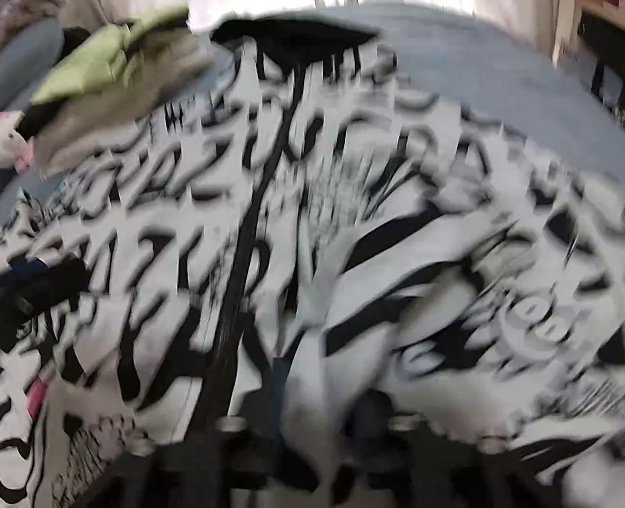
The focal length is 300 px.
(1) Pixel (446, 120) vs pixel (550, 164), which is nearer the lens?
Solution: Pixel (550, 164).
(2) Give me the range from the camera to pixel (155, 417).
Solution: About 12.7 centimetres.
(3) If you measured straight from pixel (429, 381) to pixel (155, 417) with a ruler, what would you get?
Solution: About 14.4 centimetres.
(4) Checking: how far is pixel (446, 120) from pixel (176, 415)?
Solution: About 33.1 centimetres.
(5) Depth of pixel (146, 388) from the viewer?
Solution: About 14.0 centimetres.
